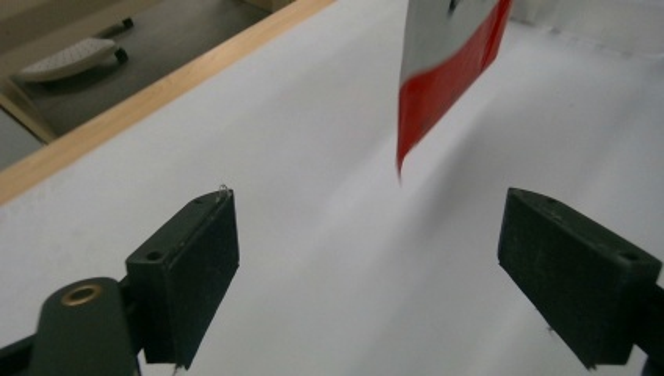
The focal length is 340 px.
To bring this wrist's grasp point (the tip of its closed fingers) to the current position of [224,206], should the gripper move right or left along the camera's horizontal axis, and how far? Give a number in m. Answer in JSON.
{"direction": "left", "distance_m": 0.038}

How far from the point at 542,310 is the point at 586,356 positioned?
14 millimetres

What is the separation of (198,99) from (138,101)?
0.10 meters

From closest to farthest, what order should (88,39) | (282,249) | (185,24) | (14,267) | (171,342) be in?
1. (171,342)
2. (282,249)
3. (14,267)
4. (88,39)
5. (185,24)

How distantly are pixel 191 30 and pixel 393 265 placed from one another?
1.88 meters

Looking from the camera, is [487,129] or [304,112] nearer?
[487,129]

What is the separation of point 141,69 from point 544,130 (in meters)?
1.74

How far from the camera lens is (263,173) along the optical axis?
0.997 ft

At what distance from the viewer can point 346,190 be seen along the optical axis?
0.28m

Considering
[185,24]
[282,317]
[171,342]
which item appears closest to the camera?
[171,342]

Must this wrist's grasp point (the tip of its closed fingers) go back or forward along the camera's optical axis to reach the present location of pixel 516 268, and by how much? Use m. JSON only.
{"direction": "back", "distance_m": 0.020}

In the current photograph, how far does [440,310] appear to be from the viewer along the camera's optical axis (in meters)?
0.22

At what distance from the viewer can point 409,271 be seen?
0.767 feet

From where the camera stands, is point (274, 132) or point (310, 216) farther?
point (274, 132)

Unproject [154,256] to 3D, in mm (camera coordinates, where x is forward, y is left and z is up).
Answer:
(67, 35, -14)

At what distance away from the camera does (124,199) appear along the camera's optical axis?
1.004 ft

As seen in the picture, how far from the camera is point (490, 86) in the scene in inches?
13.10

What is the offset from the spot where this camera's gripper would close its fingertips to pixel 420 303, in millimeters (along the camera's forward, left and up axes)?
(107, -48, -67)

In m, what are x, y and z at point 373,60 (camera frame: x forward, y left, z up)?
(0.382, -0.046, 0.144)

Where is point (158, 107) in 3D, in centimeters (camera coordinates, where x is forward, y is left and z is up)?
(41.1, 21.1, 9.8)

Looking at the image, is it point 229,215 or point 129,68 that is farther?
point 129,68

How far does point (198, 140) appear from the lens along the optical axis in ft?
1.12

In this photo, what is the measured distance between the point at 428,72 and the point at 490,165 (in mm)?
158

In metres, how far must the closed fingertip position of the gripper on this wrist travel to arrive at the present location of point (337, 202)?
0.16

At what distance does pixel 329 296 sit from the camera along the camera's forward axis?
0.759ft

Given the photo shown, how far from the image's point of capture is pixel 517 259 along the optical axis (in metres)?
0.09

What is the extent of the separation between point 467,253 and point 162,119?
1.081ft
